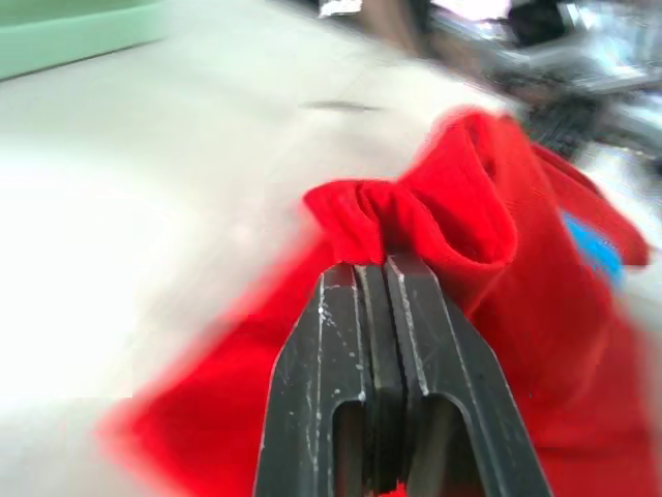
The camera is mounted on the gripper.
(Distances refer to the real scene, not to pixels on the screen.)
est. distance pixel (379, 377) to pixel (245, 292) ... 12 cm
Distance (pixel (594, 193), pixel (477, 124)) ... 11 cm
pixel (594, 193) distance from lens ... 19 cm
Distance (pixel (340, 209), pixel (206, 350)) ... 8 cm
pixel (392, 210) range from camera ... 10 cm
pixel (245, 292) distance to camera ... 17 cm
